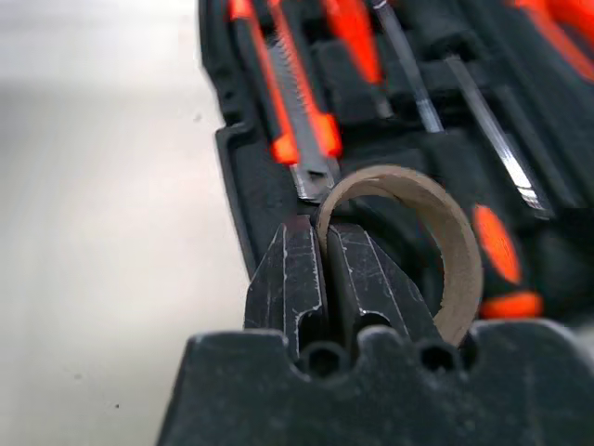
How far is the open black tool case at (241, 166) from where the picture was taken (metres)? Use a full sentence.
Answer: The open black tool case at (241, 166) lies at roughly 0.151 m from the camera.
What's the distance from my viewpoint to the red-and-black utility knife at (297, 103) (metres)? Use a full sentence.
Answer: The red-and-black utility knife at (297, 103) is at a depth of 0.166 m.
The surface at (208, 319) — depth (metres)? Use a full sentence.
Answer: The distance between the lens and the surface at (208, 319) is 0.147 m.
the depth at the surface at (355, 95) (metres)? Use a full sentence.
Answer: The camera is separated from the surface at (355, 95) by 0.171 m.
Say the depth of the surface at (563, 209). (Unit: metres) Use a full sentence.
Answer: The distance between the camera and the surface at (563, 209) comes out to 0.148 m.
Judging by depth only, is the surface at (406, 342) nearer to the viewer than the surface at (359, 60)? Reply YES or NO.
Answer: YES
Would you say the surface at (135, 363) is behind the surface at (445, 92), depth-wise, from the camera's view? Reply YES or NO.
Answer: NO
